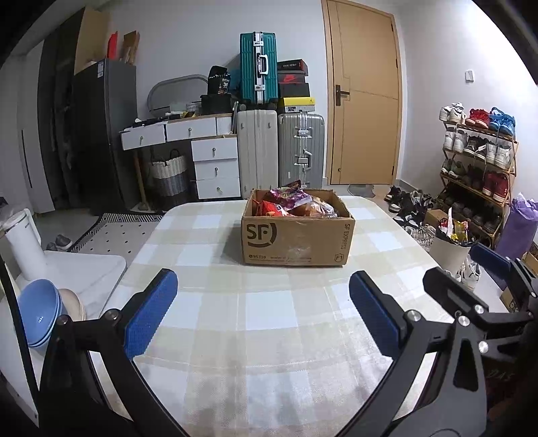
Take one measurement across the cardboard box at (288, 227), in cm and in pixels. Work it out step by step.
True size ≈ 22.5 cm
Opposite edges: (241, 227), (353, 227)
Size in the image = 353 − 241 = 112 px
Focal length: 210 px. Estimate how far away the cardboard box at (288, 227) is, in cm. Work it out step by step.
Distance = focal length × true size ÷ size in the image = 210 × 22.5 ÷ 112 = 42.2 cm
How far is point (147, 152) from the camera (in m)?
1.847
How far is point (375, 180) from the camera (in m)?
2.524
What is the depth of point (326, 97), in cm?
204.0
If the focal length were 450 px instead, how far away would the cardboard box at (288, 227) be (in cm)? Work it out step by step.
Distance = focal length × true size ÷ size in the image = 450 × 22.5 ÷ 112 = 90.4 cm
